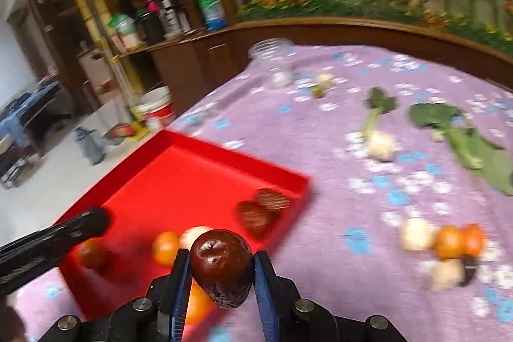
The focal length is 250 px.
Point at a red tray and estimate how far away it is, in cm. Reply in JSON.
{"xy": [178, 183], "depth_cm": 31.8}
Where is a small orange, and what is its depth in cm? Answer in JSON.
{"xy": [167, 244], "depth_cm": 22.0}
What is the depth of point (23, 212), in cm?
194.7
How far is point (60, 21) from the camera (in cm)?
240.9
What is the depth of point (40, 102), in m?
2.73
